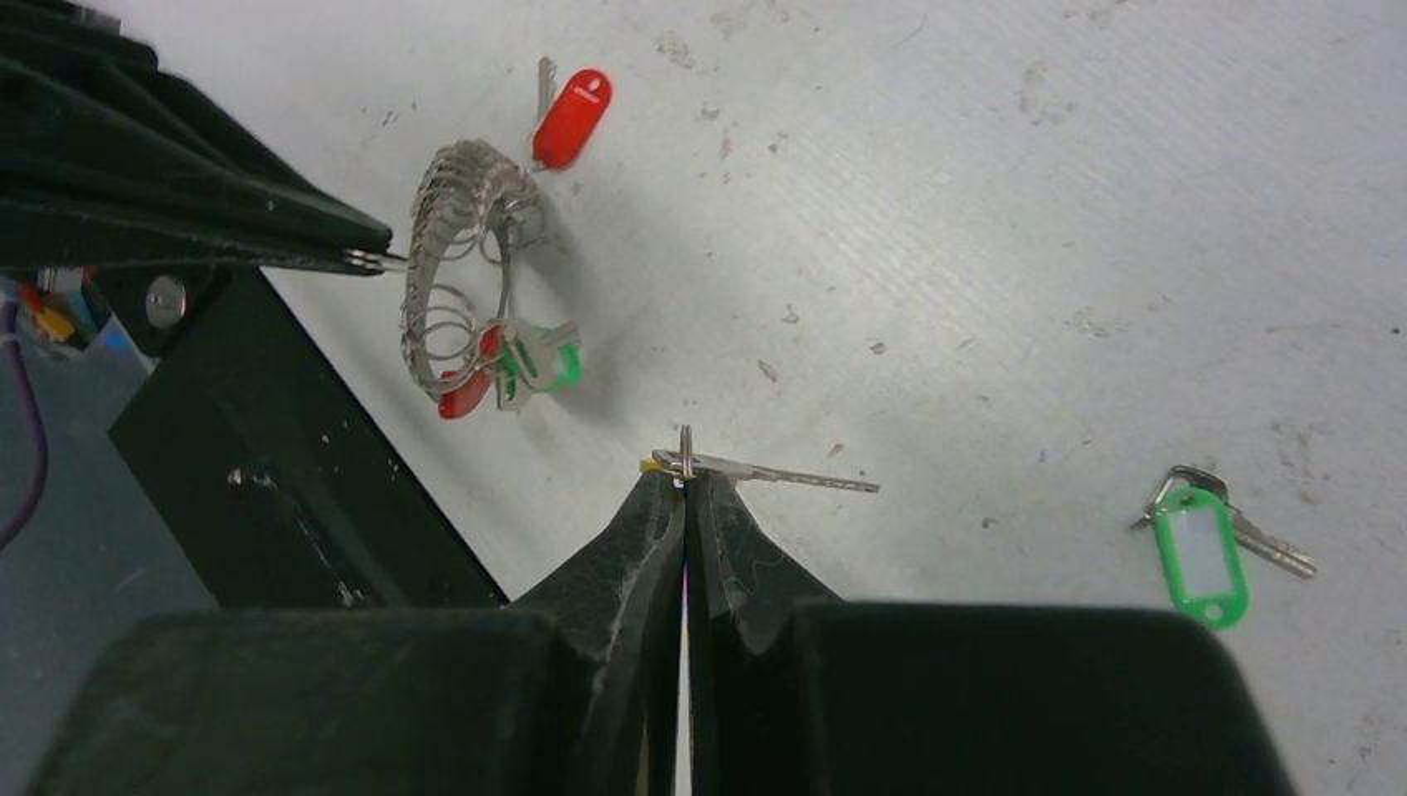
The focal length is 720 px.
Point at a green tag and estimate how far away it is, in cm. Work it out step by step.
Pixel: (1198, 556)
Edge pixels: (1183, 490), (1217, 627)
Span in the image = sqrt((1217 - 1183)^2 + (627 - 490)^2) = 141 px
True span: about 4.7 cm
Distance = focal length * true span / span in the image = 720 * 4.7 / 141 = 24.0 cm
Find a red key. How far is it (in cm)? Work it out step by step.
Pixel: (569, 123)
Edge pixels: (543, 165), (600, 73)
Span in the image = sqrt((600 - 543)^2 + (165 - 73)^2) = 108 px
True span: about 4.9 cm
Distance = focal length * true span / span in the image = 720 * 4.9 / 108 = 32.7 cm
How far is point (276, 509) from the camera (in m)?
0.368
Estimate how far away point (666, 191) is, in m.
0.313
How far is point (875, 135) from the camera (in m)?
0.287
